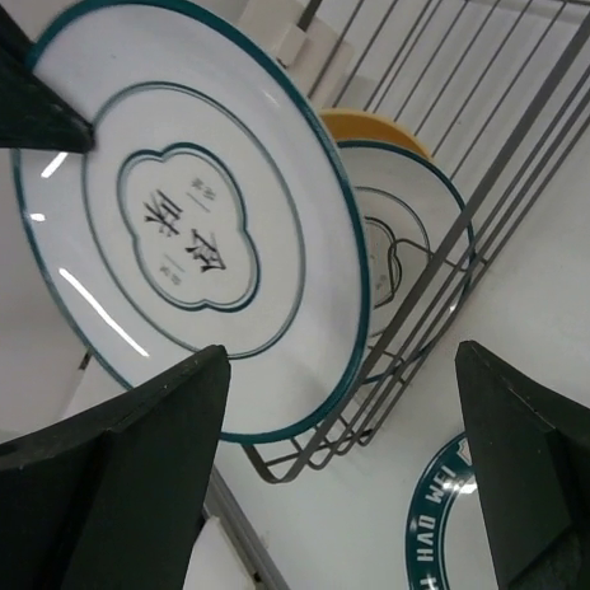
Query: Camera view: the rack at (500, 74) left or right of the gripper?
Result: Hmm, right.
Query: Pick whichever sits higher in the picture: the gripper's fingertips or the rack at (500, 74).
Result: In the picture, the rack at (500, 74) appears higher than the gripper's fingertips.
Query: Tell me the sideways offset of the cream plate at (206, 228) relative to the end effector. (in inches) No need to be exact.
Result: 2 in to the left, more or less.
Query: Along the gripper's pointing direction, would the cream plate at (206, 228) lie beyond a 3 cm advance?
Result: yes
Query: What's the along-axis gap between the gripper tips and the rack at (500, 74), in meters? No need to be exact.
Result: Around 0.31 m forward.
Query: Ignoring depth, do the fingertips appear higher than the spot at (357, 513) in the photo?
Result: Yes.
